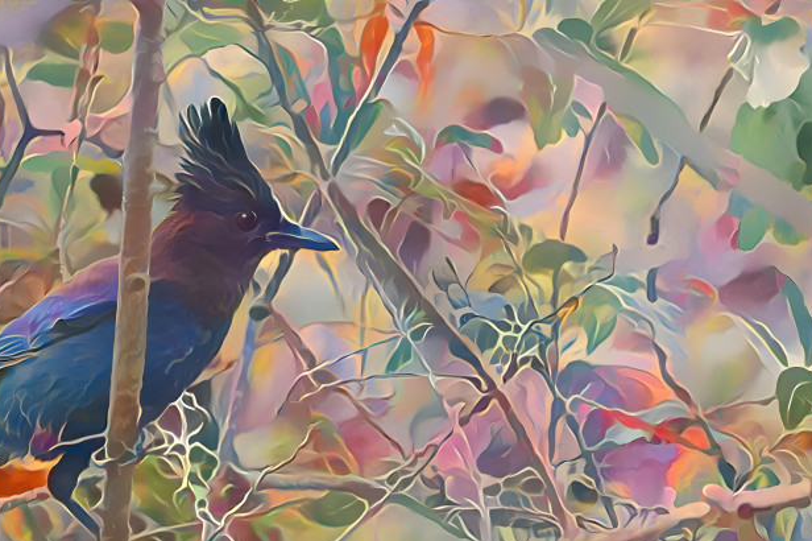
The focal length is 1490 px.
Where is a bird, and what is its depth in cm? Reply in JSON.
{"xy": [78, 351], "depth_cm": 61.2}
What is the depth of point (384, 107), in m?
0.695
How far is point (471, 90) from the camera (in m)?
0.695
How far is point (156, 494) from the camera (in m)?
0.680
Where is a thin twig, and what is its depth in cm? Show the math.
Location: (683, 161)
Edges: (647, 244), (732, 67)
Span in the image = √((732 − 647)² + (244 − 67)²) = 196 px
True span ≈ 9.1 cm
Distance from the camera = focal length × true span ÷ span in the image = 1490 × 9.1 ÷ 196 = 69.2 cm
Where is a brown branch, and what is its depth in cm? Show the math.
Location: (454, 335)
Edges: (327, 188), (572, 525)
Span in the image = √((572 − 327)² + (525 − 188)²) = 417 px
True span ≈ 19.2 cm
Distance from the camera = focal length × true span ÷ span in the image = 1490 × 19.2 ÷ 417 = 68.6 cm
